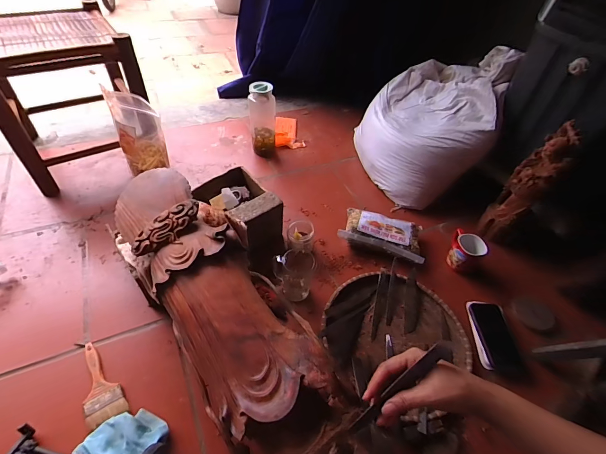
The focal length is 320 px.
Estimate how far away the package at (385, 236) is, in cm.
93.0
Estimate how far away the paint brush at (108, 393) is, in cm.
64.9
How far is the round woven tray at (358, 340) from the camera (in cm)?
75.7
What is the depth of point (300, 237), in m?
0.84
